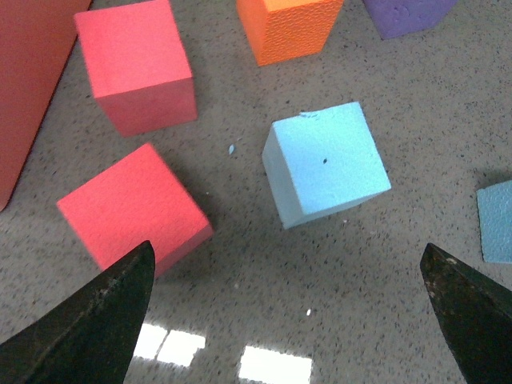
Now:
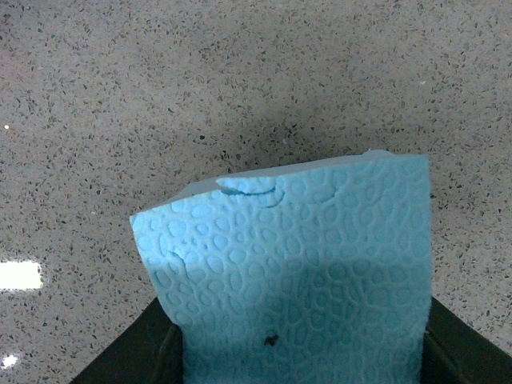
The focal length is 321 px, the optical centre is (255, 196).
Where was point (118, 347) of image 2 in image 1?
on the gripper
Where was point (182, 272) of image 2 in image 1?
moved
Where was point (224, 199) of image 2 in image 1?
moved
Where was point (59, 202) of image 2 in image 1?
hidden
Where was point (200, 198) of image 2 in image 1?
moved
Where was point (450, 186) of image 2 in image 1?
out of view
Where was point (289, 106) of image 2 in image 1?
out of view
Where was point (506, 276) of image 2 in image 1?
out of view
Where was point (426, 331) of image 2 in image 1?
on the gripper
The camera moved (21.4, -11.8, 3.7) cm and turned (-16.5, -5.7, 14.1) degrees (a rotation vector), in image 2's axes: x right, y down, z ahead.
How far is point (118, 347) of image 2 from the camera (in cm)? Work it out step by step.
Same point in image 1: it moves with the camera, so can't triangulate
Depth ≈ 6.0 cm
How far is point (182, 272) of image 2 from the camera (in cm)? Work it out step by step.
Same point in image 1: it moved, so can't triangulate
Depth ≈ 6.6 cm
